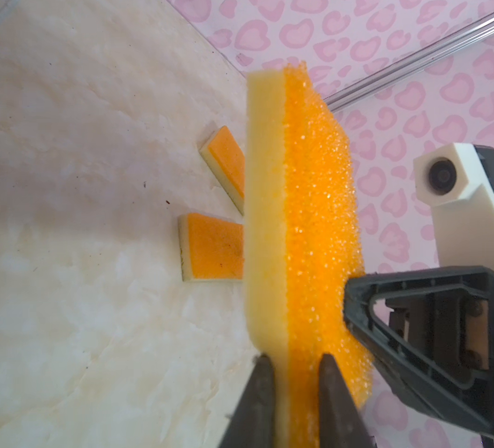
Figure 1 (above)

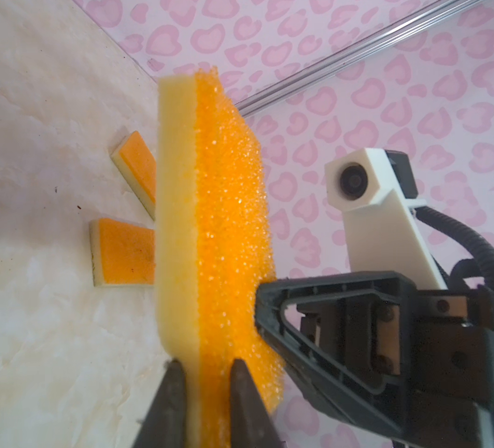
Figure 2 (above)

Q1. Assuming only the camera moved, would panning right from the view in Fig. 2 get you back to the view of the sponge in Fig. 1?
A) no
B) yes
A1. A)

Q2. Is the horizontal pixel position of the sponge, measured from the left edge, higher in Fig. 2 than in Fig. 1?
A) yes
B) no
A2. B)

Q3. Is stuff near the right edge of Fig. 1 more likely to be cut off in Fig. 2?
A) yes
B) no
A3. B)

